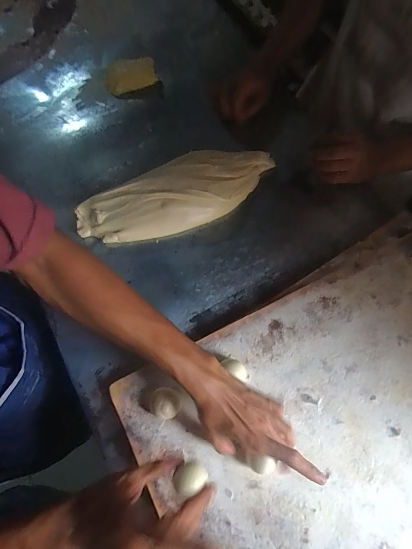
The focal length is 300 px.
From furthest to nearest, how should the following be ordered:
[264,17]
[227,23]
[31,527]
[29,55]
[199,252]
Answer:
[264,17]
[227,23]
[29,55]
[199,252]
[31,527]

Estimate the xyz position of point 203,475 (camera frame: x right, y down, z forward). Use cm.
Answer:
(-0.3, 22.7, 33.2)

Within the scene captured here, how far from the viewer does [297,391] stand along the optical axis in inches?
17.39

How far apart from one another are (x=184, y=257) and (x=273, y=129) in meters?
0.362

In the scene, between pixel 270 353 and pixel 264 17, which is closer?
pixel 270 353

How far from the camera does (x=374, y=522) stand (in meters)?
0.389

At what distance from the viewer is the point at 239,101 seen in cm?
63.7

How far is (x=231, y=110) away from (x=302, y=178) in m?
0.214

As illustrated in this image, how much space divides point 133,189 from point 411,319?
509 millimetres

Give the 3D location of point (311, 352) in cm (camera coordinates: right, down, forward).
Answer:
(15.9, 11.9, 46.3)

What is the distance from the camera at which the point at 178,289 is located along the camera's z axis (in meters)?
0.503

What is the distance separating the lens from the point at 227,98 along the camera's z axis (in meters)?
0.635

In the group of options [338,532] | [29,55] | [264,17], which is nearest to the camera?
[338,532]

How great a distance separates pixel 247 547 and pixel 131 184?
0.571 m

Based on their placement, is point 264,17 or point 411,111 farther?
point 264,17

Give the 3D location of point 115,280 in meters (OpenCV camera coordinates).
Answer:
(-0.102, 0.007, 0.339)

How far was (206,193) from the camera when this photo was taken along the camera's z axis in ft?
1.712

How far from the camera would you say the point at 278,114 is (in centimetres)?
65.7

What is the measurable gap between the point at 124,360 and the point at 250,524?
279 mm

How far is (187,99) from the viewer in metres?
0.665

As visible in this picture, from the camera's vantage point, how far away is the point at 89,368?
460 mm

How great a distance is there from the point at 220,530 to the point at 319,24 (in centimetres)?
110.5

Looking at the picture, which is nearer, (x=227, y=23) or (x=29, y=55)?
(x=29, y=55)
